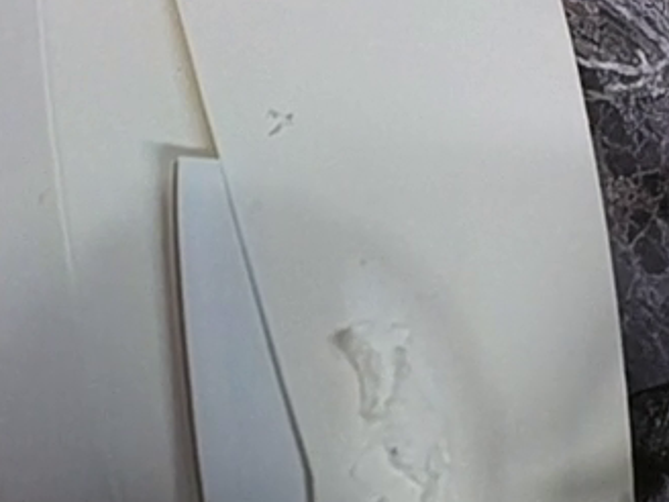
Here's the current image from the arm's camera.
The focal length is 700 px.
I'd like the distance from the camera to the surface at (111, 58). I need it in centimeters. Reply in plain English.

Approximately 9.4 centimeters.

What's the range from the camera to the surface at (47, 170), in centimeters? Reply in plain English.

About 8.7 centimeters.

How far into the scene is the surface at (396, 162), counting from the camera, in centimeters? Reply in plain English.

Looks like 11.8 centimeters.

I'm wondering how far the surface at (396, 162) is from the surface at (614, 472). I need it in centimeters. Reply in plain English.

I'd say 8.7 centimeters.

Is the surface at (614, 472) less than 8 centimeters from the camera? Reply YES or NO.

NO

